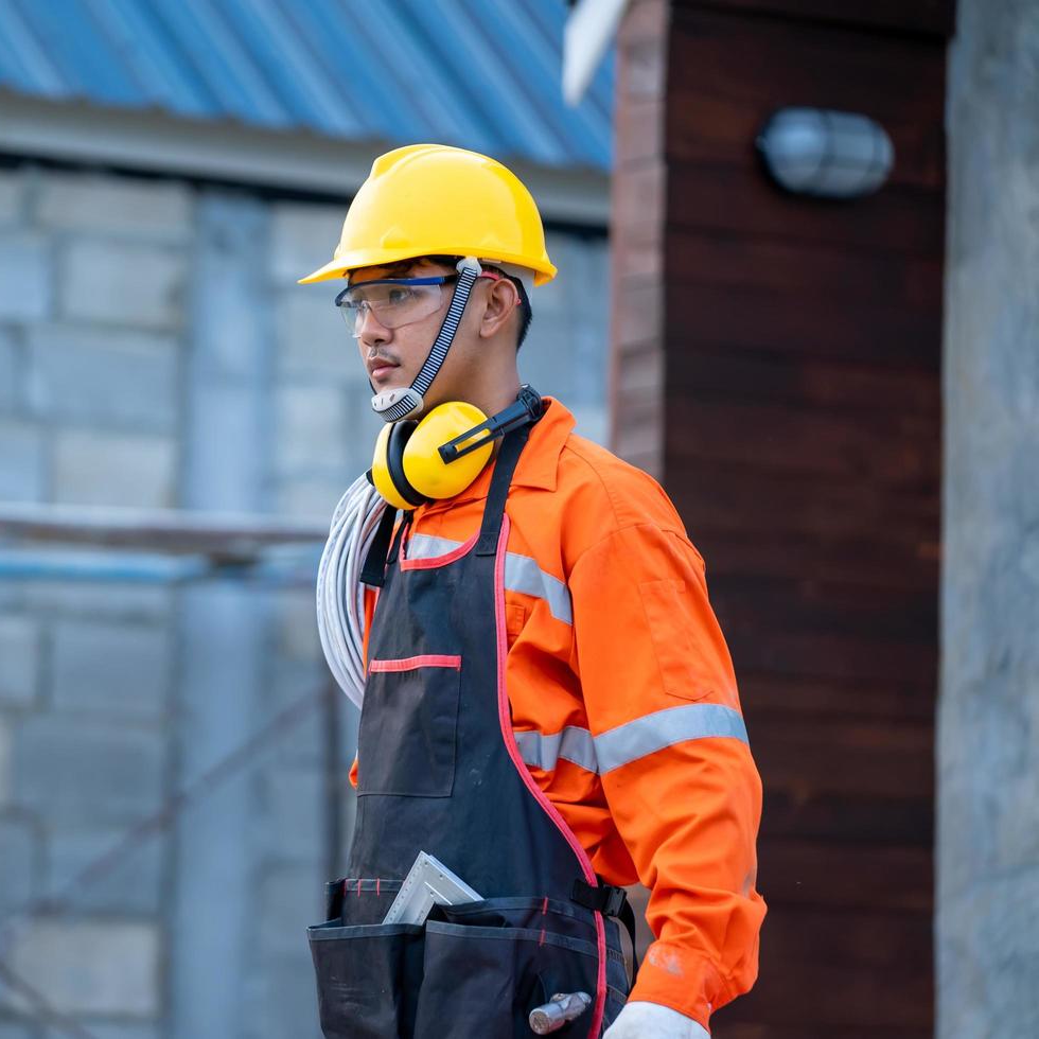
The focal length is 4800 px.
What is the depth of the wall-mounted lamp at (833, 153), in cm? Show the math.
Edges: (755, 145), (895, 161)
Physical size ≈ 28.6 cm
Size in pixels = √((895 − 755)² + (161 − 145)²) = 141 px
Depth = focal length × physical size ÷ size in pixels = 4800 × 28.6 ÷ 141 = 973.6 cm
